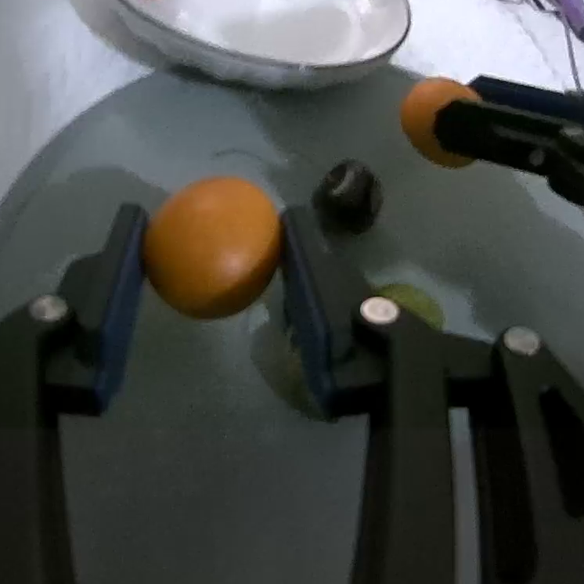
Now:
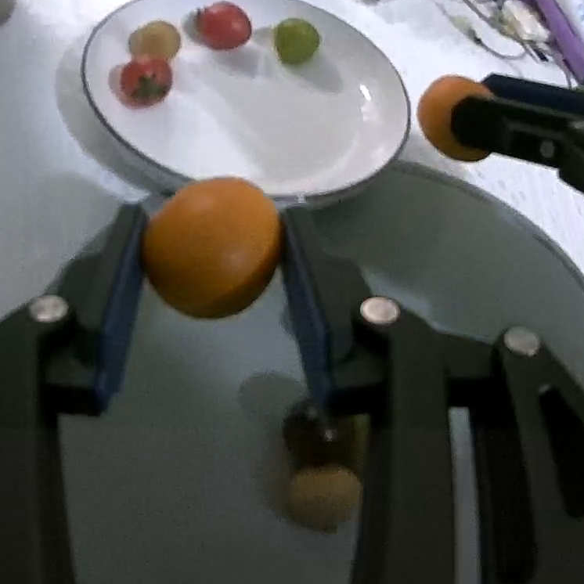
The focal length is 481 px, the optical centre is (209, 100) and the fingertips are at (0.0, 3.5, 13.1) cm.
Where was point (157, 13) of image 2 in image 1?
out of view
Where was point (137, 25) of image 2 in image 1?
out of view
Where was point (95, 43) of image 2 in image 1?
out of view
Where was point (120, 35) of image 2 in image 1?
out of view
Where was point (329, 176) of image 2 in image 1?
[328, 59]
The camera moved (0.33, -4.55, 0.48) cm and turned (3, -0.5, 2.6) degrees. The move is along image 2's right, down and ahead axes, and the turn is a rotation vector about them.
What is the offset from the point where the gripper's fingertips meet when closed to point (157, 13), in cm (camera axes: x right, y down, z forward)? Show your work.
Match in image 1: out of view, so can't triangulate
Estimated depth ≈ 29.5 cm
Right of the camera = (x − centre x) × depth ÷ focal length = (157 − 209) × 29.5 ÷ 481 = -3.2 cm
Down from the camera = (y − centre y) × depth ÷ focal length = (13 − 100) × 29.5 ÷ 481 = -5.3 cm
Offset = (right, down, depth) − fingertips = (-3.2, -5.3, 29.5) − (0.0, 3.5, 13.1) = (-3.2, -8.8, 16.4) cm
Between the fingers? no
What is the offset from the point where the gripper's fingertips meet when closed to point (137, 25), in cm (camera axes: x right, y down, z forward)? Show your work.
Match in image 1: out of view, so can't triangulate
Estimated depth ≈ 28.2 cm
Right of the camera = (x − centre x) × depth ÷ focal length = (137 − 209) × 28.2 ÷ 481 = -4.2 cm
Down from the camera = (y − centre y) × depth ÷ focal length = (25 − 100) × 28.2 ÷ 481 = -4.4 cm
Offset = (right, down, depth) − fingertips = (-4.2, -4.4, 28.2) − (0.0, 3.5, 13.1) = (-4.2, -7.9, 15.1) cm
Between the fingers? no
